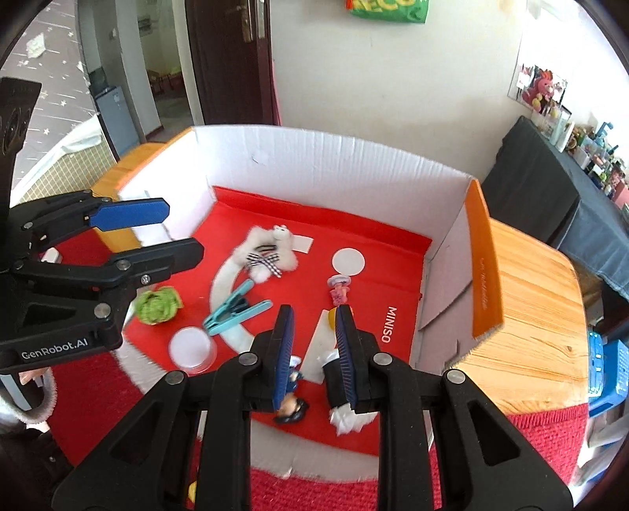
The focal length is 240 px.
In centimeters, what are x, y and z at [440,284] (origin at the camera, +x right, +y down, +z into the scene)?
(11.1, 2.9, 18.8)

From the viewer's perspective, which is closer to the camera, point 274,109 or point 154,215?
point 154,215

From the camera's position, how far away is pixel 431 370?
14.6 cm

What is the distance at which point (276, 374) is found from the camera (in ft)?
0.238

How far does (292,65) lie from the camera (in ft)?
3.351

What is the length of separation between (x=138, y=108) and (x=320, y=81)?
209.5cm

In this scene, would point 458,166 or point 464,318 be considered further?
point 458,166

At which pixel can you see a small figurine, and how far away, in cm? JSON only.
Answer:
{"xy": [292, 409], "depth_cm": 13.8}

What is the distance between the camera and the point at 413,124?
3.384ft

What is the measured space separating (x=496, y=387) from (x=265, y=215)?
31.6cm

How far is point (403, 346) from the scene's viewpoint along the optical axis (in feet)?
0.606

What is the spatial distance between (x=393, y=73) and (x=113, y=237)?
1215 mm

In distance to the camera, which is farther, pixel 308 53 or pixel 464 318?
pixel 308 53

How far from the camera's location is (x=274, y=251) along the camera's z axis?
9.10 inches

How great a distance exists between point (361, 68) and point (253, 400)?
4.211 feet

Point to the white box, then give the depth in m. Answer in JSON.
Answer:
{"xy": [354, 157], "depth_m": 0.196}

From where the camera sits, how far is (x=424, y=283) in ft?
0.722

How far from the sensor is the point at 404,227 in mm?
226

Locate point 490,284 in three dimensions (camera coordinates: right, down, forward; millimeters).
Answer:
(94, 18, 102)
